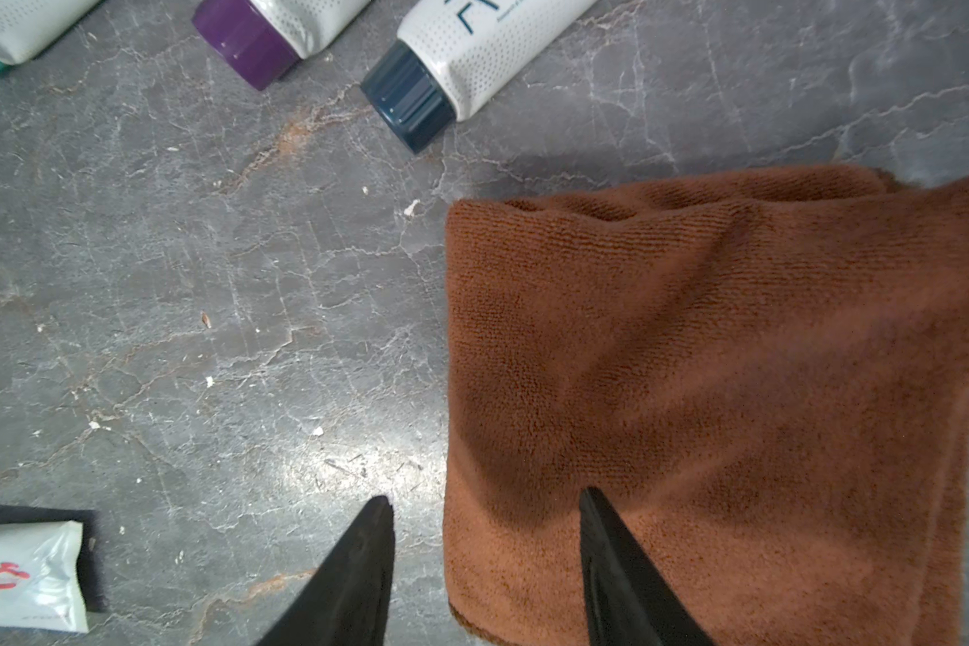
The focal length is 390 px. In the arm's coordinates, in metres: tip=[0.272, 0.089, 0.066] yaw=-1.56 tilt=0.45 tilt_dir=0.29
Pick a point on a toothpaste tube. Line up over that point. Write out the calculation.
Toothpaste tube: pixel (267, 19)
Where the gripper would land: (498, 475)
Gap right in the picture ≈ -0.074 m
Gap up in the picture ≈ 0.137 m
Picture right, in the arm's axes = (cos(yaw), sin(yaw)) = (cos(-1.56), sin(-1.56)) = (0.011, -1.000)
Picture up, in the arm's axes = (-sin(yaw), cos(yaw)) = (1.000, 0.011)
Move = gap right × picture right + gap up × picture up = -0.074 × (0.011, -1.000) + 0.137 × (1.000, 0.011) = (0.136, 0.076) m
New position = tip + move = (0.272, 0.089) + (0.136, 0.076) = (0.408, 0.165) m
Length of the move = √(0.136² + 0.076²) = 0.156 m
Already lined up (within 0.02 m)? 0.156 ≥ 0.02, so no
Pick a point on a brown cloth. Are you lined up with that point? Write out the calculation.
Brown cloth: pixel (719, 345)
Where the gripper would land: (498, 475)
Gap right in the picture ≈ 0.065 m
Gap up in the picture ≈ 0.041 m
Picture right, in the arm's axes = (cos(yaw), sin(yaw)) = (cos(-1.56), sin(-1.56)) = (0.011, -1.000)
Picture up, in the arm's axes = (-sin(yaw), cos(yaw)) = (1.000, 0.011)
Move = gap right × picture right + gap up × picture up = 0.065 × (0.011, -1.000) + 0.041 × (1.000, 0.011) = (0.042, -0.065) m
New position = tip + move = (0.272, 0.089) + (0.042, -0.065) = (0.314, 0.024) m
Length of the move = √(0.042² + (-0.065)²) = 0.077 m
Lined up (within 0.02 m)? 0.077 ≥ 0.02, so no
